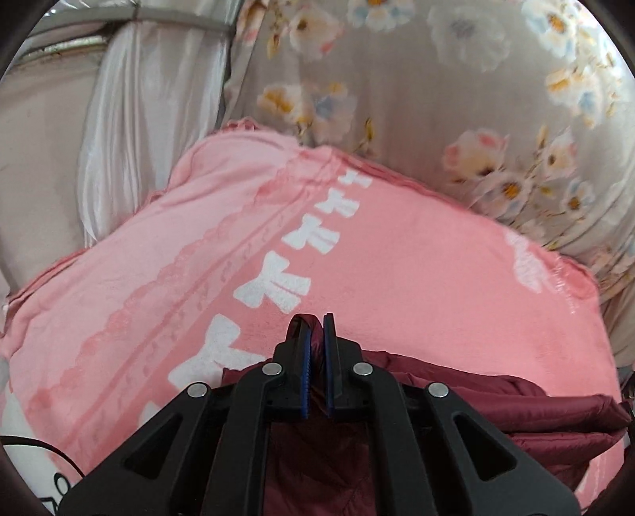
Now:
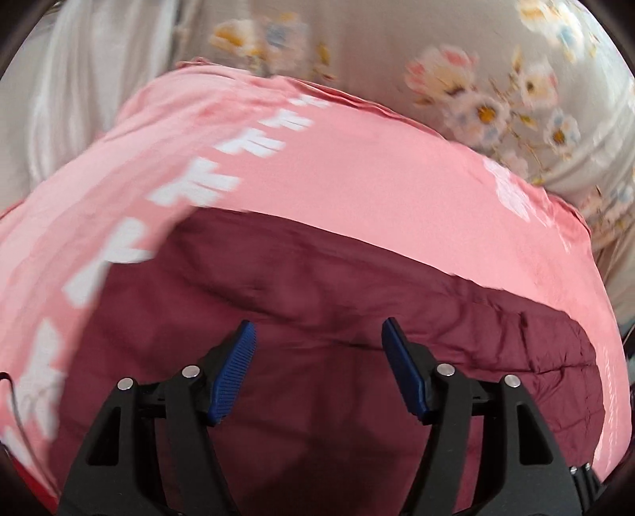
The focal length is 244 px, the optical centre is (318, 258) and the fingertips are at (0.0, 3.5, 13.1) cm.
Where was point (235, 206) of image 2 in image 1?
[311, 310]
